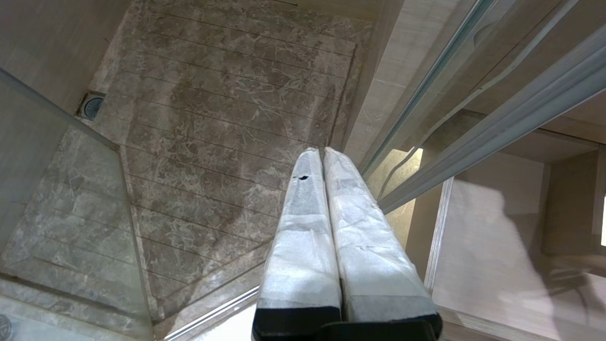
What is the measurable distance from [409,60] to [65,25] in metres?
0.895

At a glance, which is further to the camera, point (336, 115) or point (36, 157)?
point (336, 115)

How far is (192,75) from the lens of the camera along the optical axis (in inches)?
40.55

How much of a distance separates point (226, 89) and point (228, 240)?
0.449 m

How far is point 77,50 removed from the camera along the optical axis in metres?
0.934

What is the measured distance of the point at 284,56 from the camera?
1069mm

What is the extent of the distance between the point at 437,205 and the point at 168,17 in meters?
0.984

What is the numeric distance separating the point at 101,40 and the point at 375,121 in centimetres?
88.3

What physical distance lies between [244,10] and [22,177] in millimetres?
822

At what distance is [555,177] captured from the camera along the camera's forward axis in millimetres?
722

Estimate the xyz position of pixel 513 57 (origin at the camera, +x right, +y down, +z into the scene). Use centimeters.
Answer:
(28.3, -15.2, 47.4)

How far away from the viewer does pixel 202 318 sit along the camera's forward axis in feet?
2.740

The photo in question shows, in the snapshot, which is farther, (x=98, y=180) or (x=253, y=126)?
(x=253, y=126)

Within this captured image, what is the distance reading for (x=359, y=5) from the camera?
1065mm

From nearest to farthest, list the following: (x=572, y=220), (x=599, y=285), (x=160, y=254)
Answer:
(x=572, y=220) < (x=599, y=285) < (x=160, y=254)

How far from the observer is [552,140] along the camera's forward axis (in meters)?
0.653

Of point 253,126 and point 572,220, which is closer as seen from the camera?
point 572,220

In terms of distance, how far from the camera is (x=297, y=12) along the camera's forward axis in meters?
1.111

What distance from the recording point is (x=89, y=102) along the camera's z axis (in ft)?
3.228

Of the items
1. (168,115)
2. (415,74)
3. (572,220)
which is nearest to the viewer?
(415,74)

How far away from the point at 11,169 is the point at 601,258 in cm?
99.1

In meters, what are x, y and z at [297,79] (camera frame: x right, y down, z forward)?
(-0.019, -0.275, 1.048)

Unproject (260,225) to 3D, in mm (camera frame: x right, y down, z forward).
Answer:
(-117, 148, 920)
